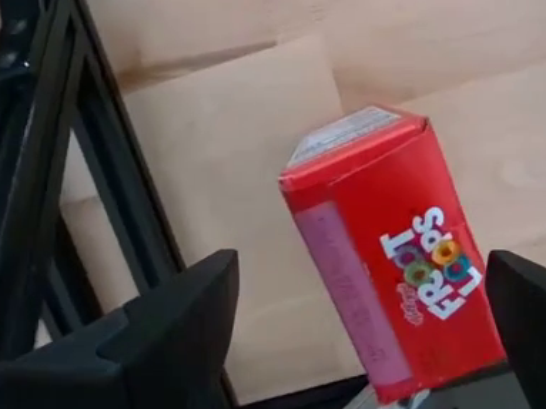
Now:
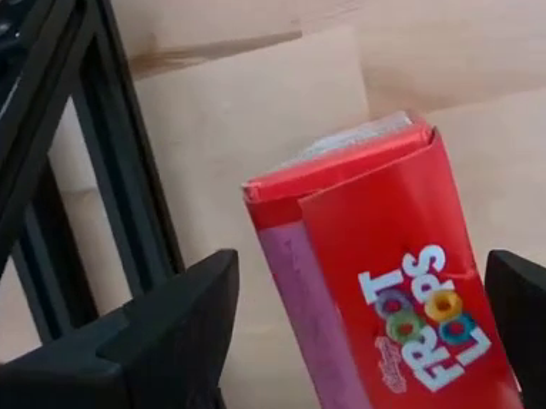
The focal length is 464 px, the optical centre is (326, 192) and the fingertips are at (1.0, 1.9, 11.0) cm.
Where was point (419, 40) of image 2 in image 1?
[381, 42]
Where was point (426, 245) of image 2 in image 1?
[429, 208]
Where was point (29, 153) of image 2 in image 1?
[49, 171]
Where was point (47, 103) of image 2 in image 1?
[57, 124]
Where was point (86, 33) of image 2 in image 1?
[78, 55]
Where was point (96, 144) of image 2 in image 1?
[93, 156]
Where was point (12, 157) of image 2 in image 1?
[36, 176]
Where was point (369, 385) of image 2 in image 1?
[395, 323]
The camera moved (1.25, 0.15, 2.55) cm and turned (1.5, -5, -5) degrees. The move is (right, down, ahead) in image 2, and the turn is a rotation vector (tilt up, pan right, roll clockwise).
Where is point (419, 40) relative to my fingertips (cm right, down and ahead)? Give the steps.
In image 1: (381, 42)
Lens distortion: small
With the camera's turn undone = (381, 42) rotated by (-1.5, 5, 5) degrees = (434, 60)
Parallax in y = 60 - 40 = 20 px
Pixels from centre = 60 - 192 = -132 px
Depth = (focal length × move down - pixels from centre × move ahead) / parallax = (464 × 0.15 - (-132) × 2.55) / 20 = (69.6 - (-336.6)) / 20 = 406.2 / 20 = 20.3 cm
Right of the camera = (x - centre x) × depth / focal length = (419 - 326) × 20.3 / 464 = 4.1 cm
Down from the camera = (y - centre y) × depth / focal length = (40 - 192) × 20.3 / 464 = -6.6 cm
From the fingertips = (right, down, depth) - fingertips = (4.1, -6.6, 20.3) - (1.0, 1.9, 11.0) = (3.1, -8.5, 9.3) cm
Would the fingertips close on that exact spot? no
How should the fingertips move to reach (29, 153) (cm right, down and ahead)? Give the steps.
In image 1: (49, 171)
Lens distortion: small
With the camera's turn undone = (49, 171) rotated by (-1.5, 5, 5) degrees = (104, 163)
Parallax in x = 104 - 29 = 75 px
Pixels from centre = 104 - 326 = -222 px
Depth = (focal length × move right - pixels from centre × move ahead) / parallax = (464 × 1.25 - (-222) × 2.55) / 75 = (580 - (-566.1)) / 75 = 1146.1 / 75 = 15.3 cm
Right of the camera = (x - centre x) × depth / focal length = (29 - 326) × 15.3 / 464 = -9.8 cm
Down from the camera = (y - centre y) × depth / focal length = (153 - 192) × 15.3 / 464 = -1.3 cm
From the fingertips = (right, down, depth) - fingertips = (-9.8, -1.3, 15.3) - (1.0, 1.9, 11.0) = (-10.8, -3.2, 4.3) cm
Would the fingertips close on that exact spot? no
